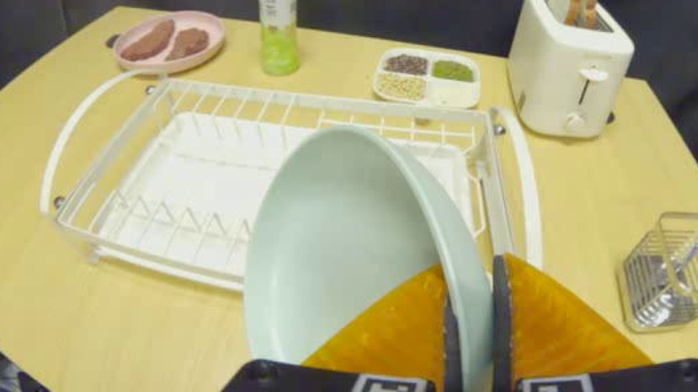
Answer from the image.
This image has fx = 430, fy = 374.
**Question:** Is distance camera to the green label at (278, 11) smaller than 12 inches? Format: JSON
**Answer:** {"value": false}

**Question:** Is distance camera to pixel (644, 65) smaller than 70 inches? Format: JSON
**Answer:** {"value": true}

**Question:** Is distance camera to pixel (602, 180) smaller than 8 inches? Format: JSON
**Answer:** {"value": false}

